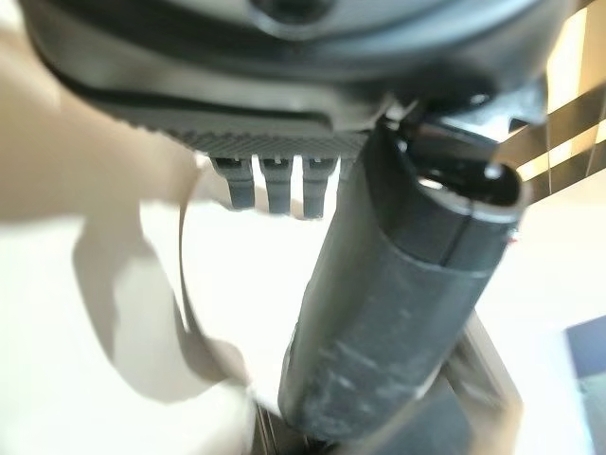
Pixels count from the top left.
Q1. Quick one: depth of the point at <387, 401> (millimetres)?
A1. The depth is 78 millimetres.

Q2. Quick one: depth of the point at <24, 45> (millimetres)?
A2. The depth is 118 millimetres.

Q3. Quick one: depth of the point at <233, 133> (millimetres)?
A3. The depth is 61 millimetres.

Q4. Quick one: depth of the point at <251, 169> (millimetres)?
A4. The depth is 132 millimetres.

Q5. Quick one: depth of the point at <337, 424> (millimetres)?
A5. The depth is 90 millimetres.

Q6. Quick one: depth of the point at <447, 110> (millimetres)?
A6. The depth is 49 millimetres.

